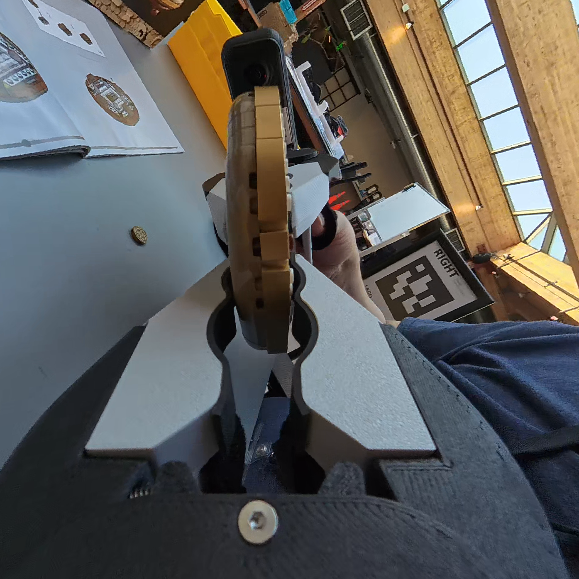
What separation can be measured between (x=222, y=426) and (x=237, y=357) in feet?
0.874

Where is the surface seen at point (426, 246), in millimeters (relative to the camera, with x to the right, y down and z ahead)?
(373, -120, 953)

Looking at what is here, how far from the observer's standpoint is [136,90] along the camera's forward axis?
0.375 metres

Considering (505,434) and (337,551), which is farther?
(505,434)

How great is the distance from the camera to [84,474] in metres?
0.058

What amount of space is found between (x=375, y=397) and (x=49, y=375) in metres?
0.164

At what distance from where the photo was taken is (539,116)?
3.870 meters

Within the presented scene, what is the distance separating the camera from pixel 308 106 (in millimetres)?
1682

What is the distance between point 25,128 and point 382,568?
267 mm

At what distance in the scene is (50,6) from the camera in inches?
11.43

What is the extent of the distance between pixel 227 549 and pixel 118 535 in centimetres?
1.6

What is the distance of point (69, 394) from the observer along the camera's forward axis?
0.072m

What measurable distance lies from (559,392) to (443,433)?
30.0 cm

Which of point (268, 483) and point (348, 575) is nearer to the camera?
point (348, 575)

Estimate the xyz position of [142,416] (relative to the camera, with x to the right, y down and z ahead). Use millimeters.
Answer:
(-31, 26, 68)

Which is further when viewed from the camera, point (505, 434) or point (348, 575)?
point (505, 434)

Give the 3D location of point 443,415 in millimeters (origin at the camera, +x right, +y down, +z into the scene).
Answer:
(32, 26, 72)

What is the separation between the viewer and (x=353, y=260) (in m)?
0.309

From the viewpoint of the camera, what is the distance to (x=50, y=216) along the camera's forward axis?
0.653 ft

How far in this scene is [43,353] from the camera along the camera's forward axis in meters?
0.161

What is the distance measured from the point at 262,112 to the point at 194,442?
0.094 m
